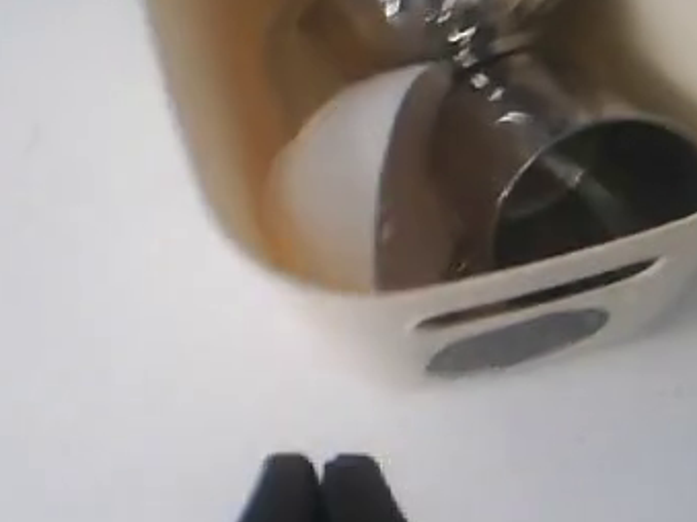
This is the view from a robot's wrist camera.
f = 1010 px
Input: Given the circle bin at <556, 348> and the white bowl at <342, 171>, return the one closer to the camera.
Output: Looks like the white bowl.
